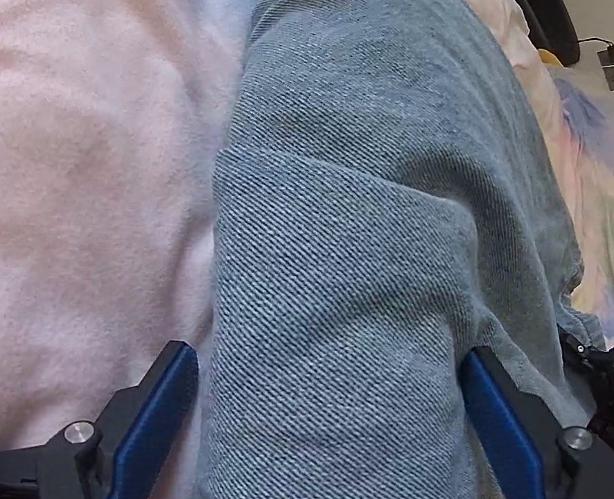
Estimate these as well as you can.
<question>is the spot at (406, 179) further away than 0.04 m from cam</question>
<answer>yes</answer>
<question>I need to know if the spot at (48, 23) is closer than 0.04 m to the camera.</question>
<answer>no</answer>
<question>How far is the spot at (600, 233) from where the picture was taken?</question>
<answer>Estimated at 0.786 m.</answer>
<question>Taking depth into account, what's the distance between the spot at (106, 251) and the spot at (600, 233)?</question>
<answer>approx 0.985 m</answer>
<question>What distance is the spot at (106, 251) from the camera at?</question>
<answer>0.099 m from the camera.</answer>
<question>I'd like to know how much farther the spot at (393, 86) is than the spot at (261, 419) from where the camera is.</question>
<answer>0.027 m more distance.</answer>
